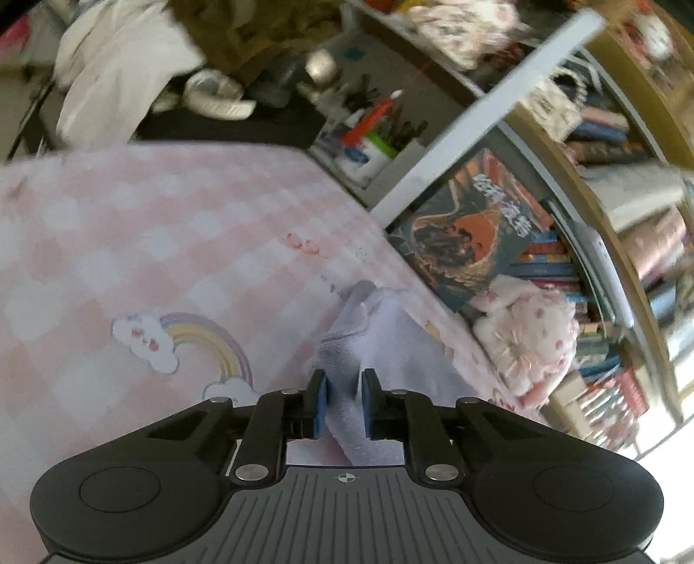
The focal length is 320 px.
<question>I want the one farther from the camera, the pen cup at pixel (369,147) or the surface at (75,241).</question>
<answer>pen cup at pixel (369,147)</answer>
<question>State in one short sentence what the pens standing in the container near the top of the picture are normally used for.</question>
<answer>They are normally used for writing or drawing.</answer>
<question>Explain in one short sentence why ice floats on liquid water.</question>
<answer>Ice floats because it is less dense than liquid water.</answer>
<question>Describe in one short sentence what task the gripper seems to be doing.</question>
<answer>The gripper seems to be grasping or folding a light purple cloth on a bed.</answer>
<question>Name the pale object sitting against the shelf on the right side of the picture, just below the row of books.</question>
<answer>A stuffed toy</answer>
